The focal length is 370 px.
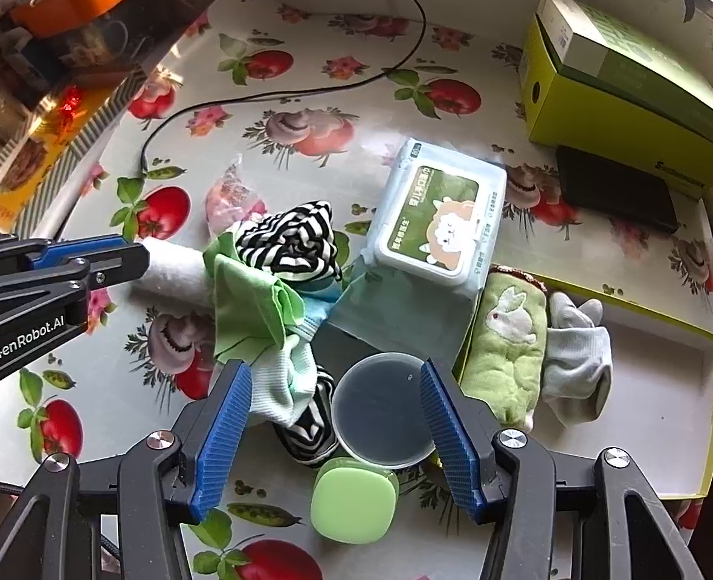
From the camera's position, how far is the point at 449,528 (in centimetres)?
23.1

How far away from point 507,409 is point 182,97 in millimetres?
494

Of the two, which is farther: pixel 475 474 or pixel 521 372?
pixel 521 372

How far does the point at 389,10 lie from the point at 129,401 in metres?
0.590

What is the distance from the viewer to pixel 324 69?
415 mm

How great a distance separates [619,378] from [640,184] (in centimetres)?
22.7

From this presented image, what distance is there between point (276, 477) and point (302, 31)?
1.850ft

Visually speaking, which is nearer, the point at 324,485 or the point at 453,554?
the point at 324,485

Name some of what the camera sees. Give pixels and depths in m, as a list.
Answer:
- wipes pack [436,216]: 0.249 m
- rabbit towel [512,337]: 0.239 m
- round lid [382,415]: 0.214 m
- striped cloth [288,240]: 0.254 m

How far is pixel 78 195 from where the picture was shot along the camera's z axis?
388 millimetres

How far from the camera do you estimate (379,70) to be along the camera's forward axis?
410 mm

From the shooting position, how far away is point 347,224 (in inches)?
12.82

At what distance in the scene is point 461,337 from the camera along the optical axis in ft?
0.795

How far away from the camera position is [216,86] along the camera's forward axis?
1.350 feet

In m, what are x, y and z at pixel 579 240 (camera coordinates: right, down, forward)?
(0.216, -0.045, 0.311)

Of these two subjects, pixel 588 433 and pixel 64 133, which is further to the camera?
pixel 64 133

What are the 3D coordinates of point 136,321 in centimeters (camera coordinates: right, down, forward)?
(-20.3, 3.2, 30.1)

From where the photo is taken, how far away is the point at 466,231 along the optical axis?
24.4cm
